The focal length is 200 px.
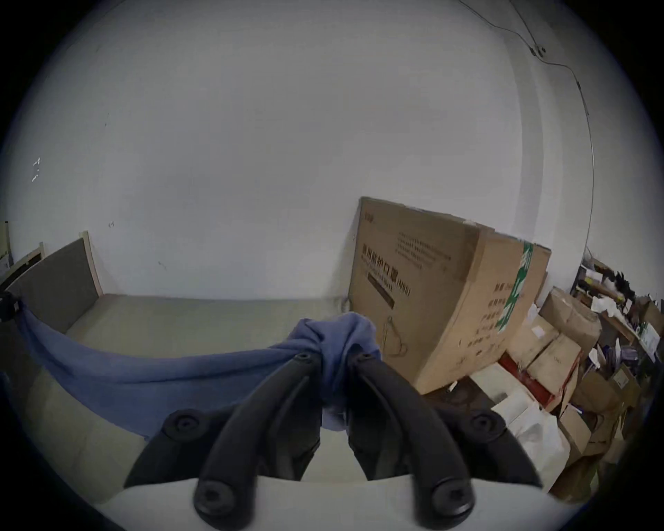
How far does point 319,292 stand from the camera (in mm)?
943

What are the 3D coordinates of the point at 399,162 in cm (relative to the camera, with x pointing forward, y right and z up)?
(79.1, 31.0, 47.4)

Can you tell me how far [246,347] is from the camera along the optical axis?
0.586 m

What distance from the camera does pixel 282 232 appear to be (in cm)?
79.0

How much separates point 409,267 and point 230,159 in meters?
0.731

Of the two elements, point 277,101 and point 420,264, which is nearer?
point 420,264

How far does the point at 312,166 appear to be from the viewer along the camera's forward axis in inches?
28.19

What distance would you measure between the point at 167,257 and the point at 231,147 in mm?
548

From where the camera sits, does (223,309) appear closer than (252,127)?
No

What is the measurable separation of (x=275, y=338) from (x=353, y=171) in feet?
2.391

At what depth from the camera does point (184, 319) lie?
25.12 inches

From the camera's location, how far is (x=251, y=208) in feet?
2.353

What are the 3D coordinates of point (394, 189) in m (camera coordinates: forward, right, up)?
(0.838, 0.290, 0.352)

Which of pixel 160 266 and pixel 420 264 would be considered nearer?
pixel 420 264

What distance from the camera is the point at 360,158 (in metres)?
0.746

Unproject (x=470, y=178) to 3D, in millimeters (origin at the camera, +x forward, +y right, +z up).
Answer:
(913, 836, 526)

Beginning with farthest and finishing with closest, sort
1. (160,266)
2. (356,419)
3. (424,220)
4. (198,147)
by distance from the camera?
(160,266), (198,147), (424,220), (356,419)

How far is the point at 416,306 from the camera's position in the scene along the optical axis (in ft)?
1.450

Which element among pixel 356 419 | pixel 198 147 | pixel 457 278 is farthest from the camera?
pixel 198 147

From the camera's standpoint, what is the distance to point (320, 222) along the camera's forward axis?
2.675ft

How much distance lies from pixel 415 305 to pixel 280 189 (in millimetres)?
632

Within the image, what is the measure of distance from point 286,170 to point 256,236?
291 millimetres

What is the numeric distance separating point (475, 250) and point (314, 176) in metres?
0.645
